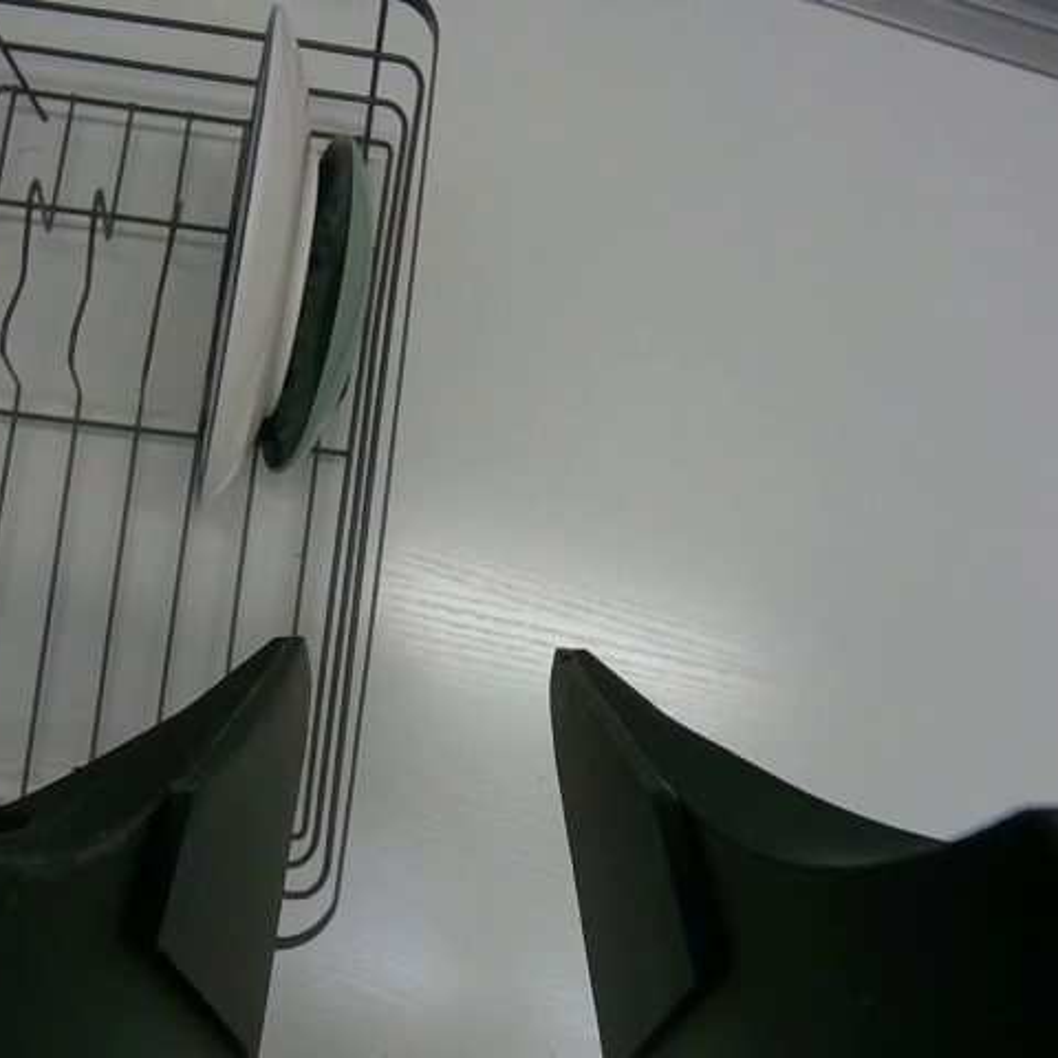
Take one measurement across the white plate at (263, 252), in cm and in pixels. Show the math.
Physical size ≈ 15.9 cm
Edge pixels: (231, 481), (299, 53)
Size in the image = √((299 − 231)² + (481 − 53)²) = 433 px
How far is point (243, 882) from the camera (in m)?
0.101
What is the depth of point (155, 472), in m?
0.449
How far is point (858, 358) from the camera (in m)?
0.491
